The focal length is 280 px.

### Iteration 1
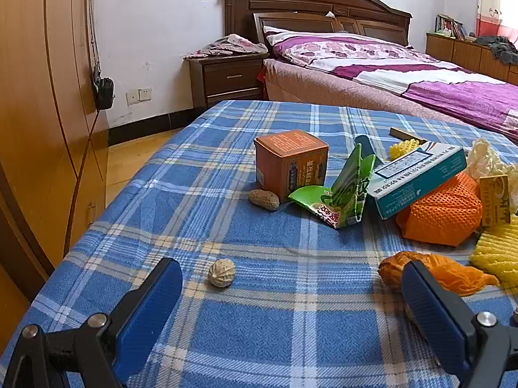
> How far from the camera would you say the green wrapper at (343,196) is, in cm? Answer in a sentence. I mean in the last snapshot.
The camera sees the green wrapper at (343,196) at a depth of 22.3 centimeters.

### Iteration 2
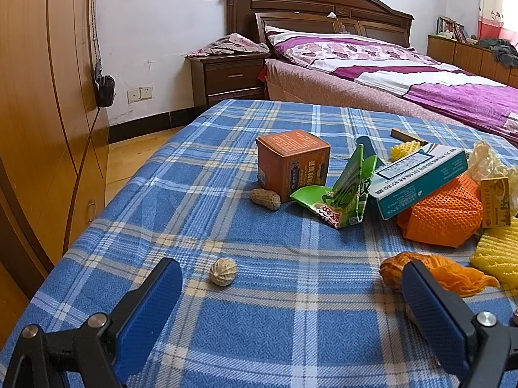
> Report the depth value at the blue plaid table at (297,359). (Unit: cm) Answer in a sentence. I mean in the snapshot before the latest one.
The z-distance from the camera to the blue plaid table at (297,359) is 12.2 centimeters.
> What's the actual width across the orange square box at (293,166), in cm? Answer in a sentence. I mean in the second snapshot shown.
The width of the orange square box at (293,166) is 6.2 centimeters.
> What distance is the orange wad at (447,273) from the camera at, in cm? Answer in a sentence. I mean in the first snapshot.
The estimated depth of the orange wad at (447,273) from the camera is 14.4 centimeters.
